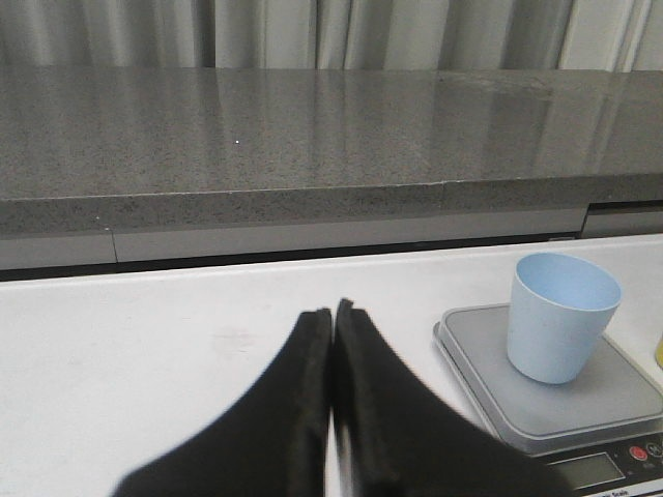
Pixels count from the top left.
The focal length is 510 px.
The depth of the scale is 14.5 in.
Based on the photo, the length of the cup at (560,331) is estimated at 3.9 in.
